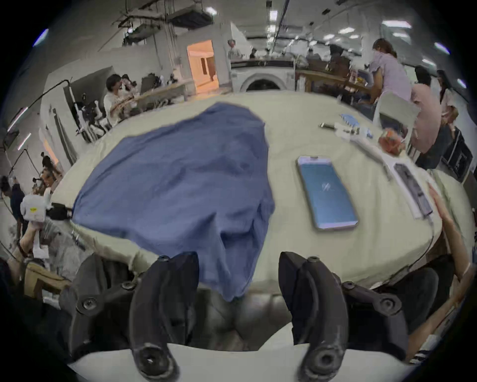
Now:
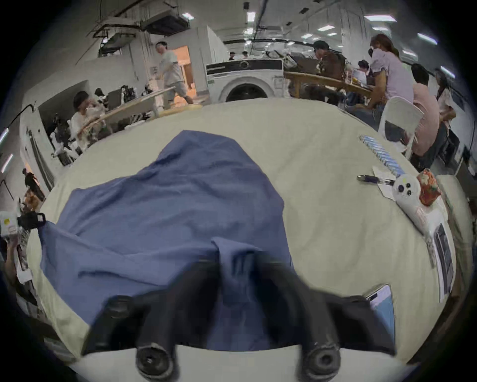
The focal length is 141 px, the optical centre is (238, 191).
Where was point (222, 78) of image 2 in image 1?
[243, 73]
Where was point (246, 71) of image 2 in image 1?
[263, 68]
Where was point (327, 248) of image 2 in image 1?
[283, 143]
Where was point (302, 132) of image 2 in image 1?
[291, 108]
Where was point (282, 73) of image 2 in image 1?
[293, 72]
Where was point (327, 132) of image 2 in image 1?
[311, 110]
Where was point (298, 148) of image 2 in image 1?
[284, 114]
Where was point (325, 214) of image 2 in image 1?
[286, 134]
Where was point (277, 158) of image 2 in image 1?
[268, 117]
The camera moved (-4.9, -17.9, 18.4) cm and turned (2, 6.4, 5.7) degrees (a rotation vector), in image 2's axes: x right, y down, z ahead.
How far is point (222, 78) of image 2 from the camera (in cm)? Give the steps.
Same point in image 1: (243, 73)
Lens distortion: too large to triangulate
Estimated depth ≈ 84.1 cm
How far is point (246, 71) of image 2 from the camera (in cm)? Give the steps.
Same point in image 1: (263, 68)
Lens distortion: too large to triangulate
Estimated depth ≈ 79.9 cm
